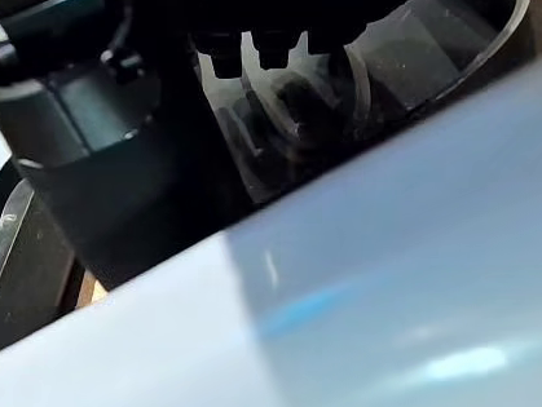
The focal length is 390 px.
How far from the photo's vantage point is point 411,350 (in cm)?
4.0

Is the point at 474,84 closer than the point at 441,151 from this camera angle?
No

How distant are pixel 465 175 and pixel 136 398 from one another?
47mm

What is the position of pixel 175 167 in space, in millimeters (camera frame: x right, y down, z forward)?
(-15, -6, 60)

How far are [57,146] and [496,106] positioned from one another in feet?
0.20

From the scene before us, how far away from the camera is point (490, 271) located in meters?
0.04

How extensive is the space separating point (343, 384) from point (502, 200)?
0.089 feet

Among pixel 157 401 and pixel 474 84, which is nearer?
pixel 157 401

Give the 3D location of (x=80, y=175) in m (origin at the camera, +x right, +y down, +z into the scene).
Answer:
(-0.029, -0.004, 0.056)

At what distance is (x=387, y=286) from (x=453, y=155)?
0.82 inches

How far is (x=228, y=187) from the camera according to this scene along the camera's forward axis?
0.229 feet

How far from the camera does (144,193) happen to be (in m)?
0.06

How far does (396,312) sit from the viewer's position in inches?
1.59

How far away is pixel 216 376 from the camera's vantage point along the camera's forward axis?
43mm

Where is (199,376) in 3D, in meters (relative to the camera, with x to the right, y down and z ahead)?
(-0.008, 0.019, 0.043)

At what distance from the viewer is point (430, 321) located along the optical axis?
1.56 inches

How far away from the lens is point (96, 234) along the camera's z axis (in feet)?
0.21

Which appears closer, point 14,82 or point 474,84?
point 14,82

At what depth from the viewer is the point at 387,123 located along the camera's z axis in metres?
0.13

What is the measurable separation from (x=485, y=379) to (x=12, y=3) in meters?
0.07
